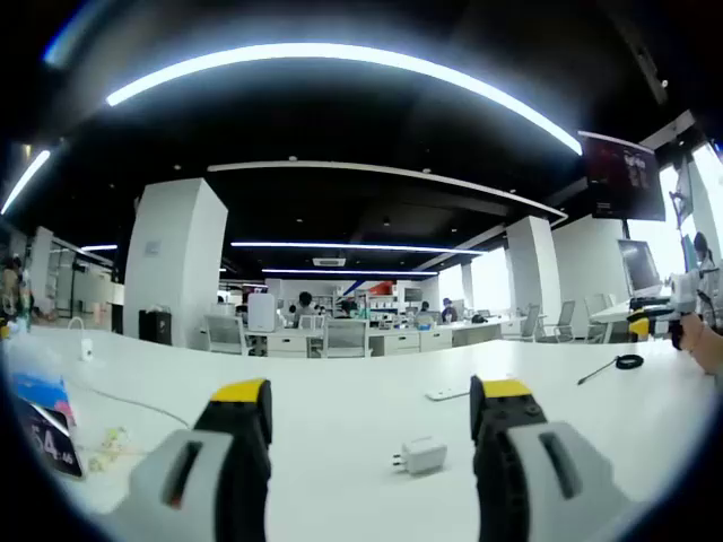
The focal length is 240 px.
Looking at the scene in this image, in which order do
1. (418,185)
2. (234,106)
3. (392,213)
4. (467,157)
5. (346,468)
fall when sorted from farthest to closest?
1. (392,213)
2. (418,185)
3. (467,157)
4. (234,106)
5. (346,468)

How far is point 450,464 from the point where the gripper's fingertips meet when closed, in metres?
0.232

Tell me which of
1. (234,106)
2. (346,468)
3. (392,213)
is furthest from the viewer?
(392,213)

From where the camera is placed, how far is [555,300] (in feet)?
11.916

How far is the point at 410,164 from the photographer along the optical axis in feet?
9.404

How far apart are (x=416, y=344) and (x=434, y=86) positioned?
2663mm

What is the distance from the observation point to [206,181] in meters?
2.584

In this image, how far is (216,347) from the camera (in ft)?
6.775

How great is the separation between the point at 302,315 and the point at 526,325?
3100 mm

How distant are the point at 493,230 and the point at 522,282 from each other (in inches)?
59.96

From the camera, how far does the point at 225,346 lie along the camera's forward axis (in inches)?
82.14

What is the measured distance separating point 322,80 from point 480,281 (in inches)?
237.08

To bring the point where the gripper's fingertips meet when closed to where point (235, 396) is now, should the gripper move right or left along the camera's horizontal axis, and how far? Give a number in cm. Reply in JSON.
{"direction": "left", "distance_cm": 5.4}

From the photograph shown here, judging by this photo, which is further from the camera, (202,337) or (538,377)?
(202,337)

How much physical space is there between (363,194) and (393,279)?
9.227 ft

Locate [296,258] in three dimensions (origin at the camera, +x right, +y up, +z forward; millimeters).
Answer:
(-1658, 286, 5491)

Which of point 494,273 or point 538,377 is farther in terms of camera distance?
point 494,273

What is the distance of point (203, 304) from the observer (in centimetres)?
257.5

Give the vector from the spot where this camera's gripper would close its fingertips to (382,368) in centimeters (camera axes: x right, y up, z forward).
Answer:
(6.0, -30.6, 68.6)

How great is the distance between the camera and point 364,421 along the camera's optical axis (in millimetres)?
368

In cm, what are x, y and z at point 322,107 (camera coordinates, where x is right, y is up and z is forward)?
(-43.1, 159.3, 191.9)

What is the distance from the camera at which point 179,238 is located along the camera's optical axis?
2.159 m

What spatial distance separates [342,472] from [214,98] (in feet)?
8.702

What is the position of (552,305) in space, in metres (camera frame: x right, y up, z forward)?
(3.663, -0.695, 3.587)

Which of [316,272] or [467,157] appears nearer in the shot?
[467,157]

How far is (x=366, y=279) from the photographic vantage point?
5.772 m

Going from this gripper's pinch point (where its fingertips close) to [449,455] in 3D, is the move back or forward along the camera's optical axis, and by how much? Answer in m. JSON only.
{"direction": "forward", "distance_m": 0.105}
